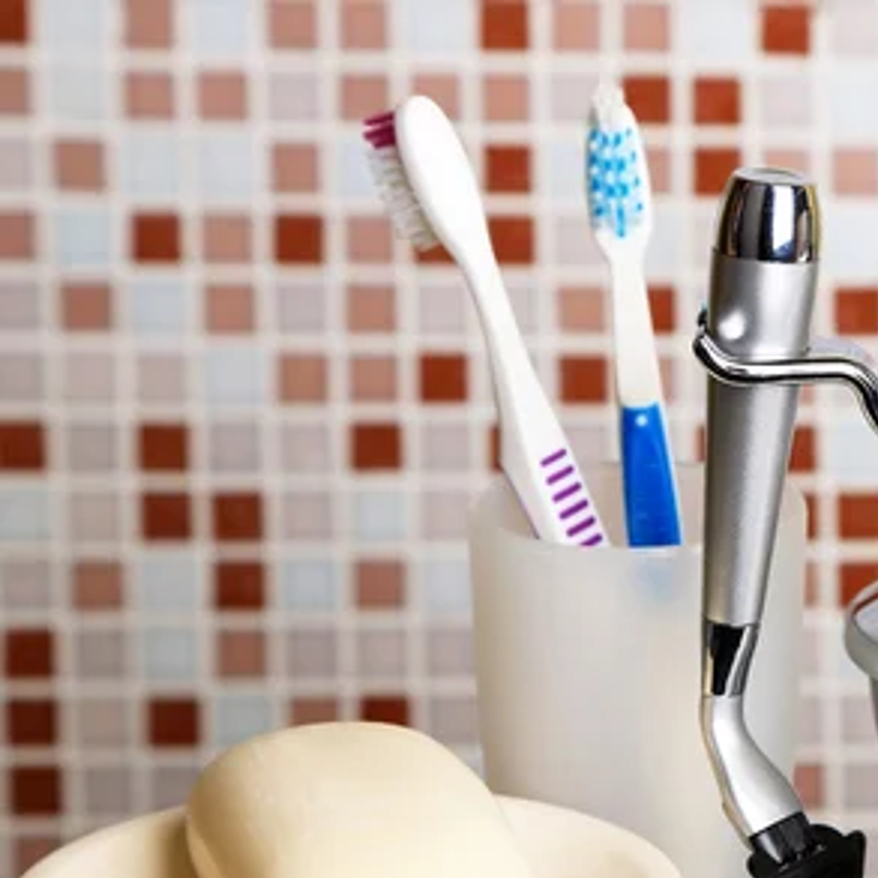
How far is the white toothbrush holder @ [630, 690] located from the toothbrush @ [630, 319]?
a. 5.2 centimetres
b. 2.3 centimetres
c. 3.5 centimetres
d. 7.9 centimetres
d
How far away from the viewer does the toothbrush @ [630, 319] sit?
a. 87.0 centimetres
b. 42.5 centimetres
a
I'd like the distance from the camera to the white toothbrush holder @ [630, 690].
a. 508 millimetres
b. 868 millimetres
b
